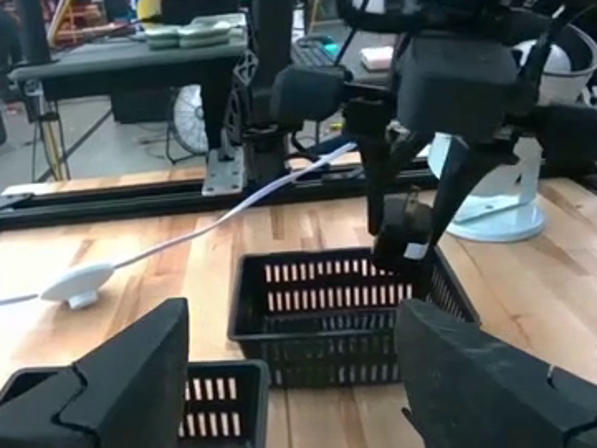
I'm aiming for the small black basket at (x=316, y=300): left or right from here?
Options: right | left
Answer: right
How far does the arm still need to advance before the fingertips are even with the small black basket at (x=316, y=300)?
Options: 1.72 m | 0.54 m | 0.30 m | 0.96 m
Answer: 0.30 m
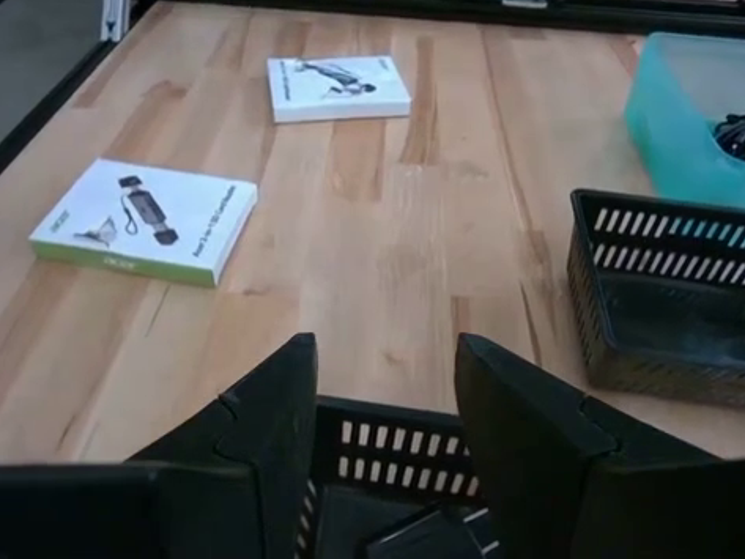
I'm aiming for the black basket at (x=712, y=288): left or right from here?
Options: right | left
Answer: right
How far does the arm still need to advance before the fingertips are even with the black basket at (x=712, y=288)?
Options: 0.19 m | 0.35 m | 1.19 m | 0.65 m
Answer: 0.19 m
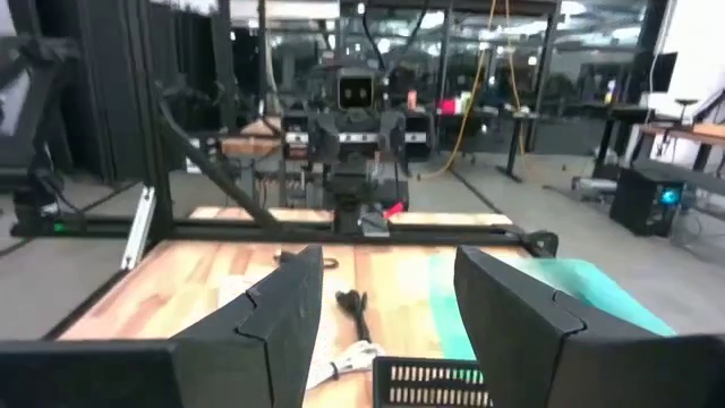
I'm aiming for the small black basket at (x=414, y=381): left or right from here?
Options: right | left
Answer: right
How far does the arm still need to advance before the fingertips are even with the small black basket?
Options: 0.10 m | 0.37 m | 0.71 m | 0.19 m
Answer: 0.19 m
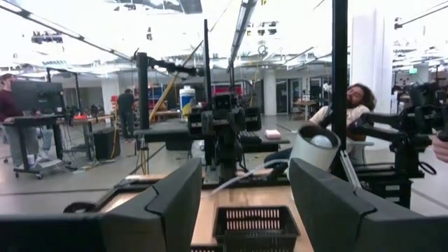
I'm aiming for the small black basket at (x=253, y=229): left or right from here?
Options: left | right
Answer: right
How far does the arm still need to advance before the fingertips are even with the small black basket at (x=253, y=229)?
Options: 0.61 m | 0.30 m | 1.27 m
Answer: 0.30 m
